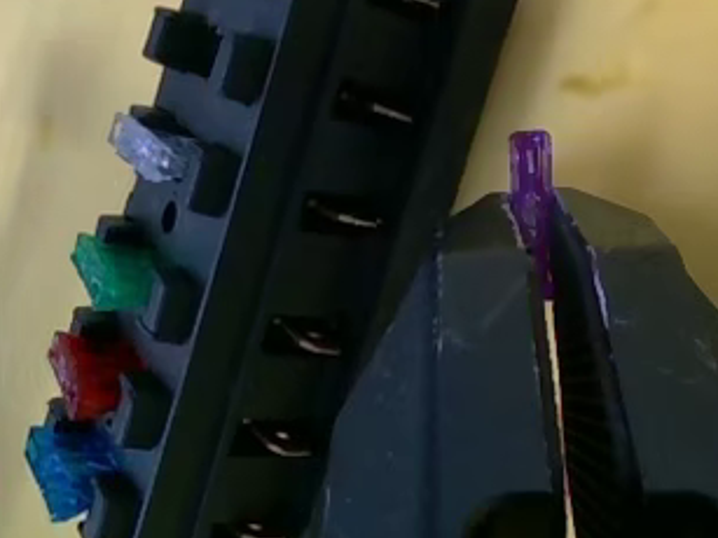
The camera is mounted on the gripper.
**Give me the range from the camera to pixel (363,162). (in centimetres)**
12.0 cm

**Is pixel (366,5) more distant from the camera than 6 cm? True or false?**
true

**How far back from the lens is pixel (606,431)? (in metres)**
0.065 m

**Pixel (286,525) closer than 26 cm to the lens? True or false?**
true

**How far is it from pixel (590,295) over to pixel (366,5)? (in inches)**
2.1 in

